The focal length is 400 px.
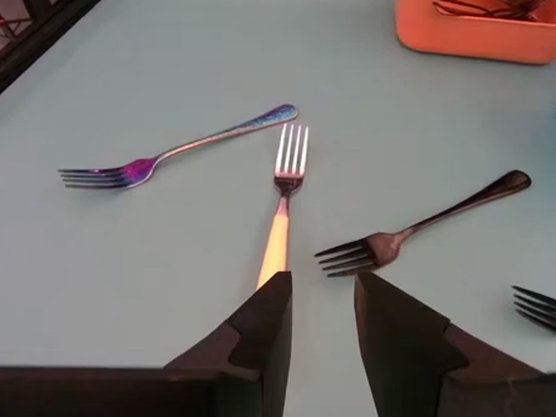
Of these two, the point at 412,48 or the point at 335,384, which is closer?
the point at 335,384

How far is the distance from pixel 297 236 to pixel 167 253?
0.305 feet

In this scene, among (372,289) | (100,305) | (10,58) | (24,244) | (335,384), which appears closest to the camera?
(372,289)

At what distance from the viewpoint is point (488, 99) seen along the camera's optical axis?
397mm

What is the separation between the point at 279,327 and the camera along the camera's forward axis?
72 millimetres

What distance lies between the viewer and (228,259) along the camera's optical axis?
27.7cm

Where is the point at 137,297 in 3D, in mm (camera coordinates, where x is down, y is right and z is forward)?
(58, -91, 257)

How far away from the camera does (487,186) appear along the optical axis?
1.057 ft

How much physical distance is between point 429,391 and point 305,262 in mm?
215

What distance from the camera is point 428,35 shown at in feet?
1.374

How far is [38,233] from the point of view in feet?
0.937

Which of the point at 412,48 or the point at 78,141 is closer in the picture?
the point at 78,141

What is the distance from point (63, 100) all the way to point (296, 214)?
250 mm

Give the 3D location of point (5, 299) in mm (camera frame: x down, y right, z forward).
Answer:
(58, -174, 254)

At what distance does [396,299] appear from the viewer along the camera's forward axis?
0.085 m

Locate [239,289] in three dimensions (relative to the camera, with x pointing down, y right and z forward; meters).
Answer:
(0.053, -0.025, 0.263)

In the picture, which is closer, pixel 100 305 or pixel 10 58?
pixel 100 305

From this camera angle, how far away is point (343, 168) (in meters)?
0.333

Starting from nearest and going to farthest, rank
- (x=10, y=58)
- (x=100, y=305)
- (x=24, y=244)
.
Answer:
(x=100, y=305)
(x=24, y=244)
(x=10, y=58)

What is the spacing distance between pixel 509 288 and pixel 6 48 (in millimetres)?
499

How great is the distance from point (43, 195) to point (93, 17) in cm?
26.6

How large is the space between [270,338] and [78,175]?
288 mm

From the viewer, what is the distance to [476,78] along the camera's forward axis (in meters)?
0.419
